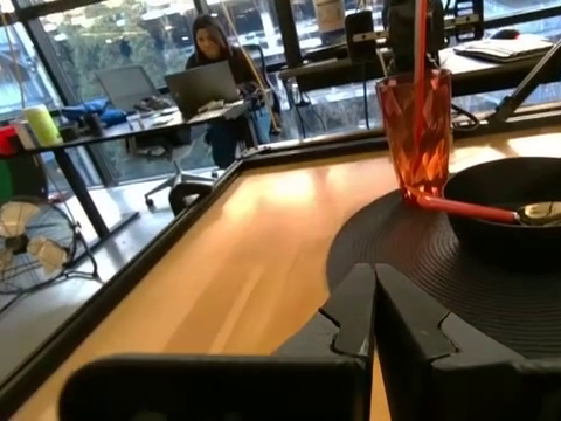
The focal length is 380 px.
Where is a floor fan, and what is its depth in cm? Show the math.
Location: (20, 247)
Edges: (1, 206), (35, 291)
Apparent size = √((35 − 1)² + (291 − 206)²) = 92 px
Physical size ≈ 55.1 cm
Distance = focal length × physical size / apparent size = 380 × 55.1 / 92 = 227.6 cm
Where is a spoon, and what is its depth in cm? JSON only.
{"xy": [544, 214], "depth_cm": 37.6}
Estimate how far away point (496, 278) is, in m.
0.34
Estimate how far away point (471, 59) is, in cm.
106.4
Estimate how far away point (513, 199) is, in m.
0.44
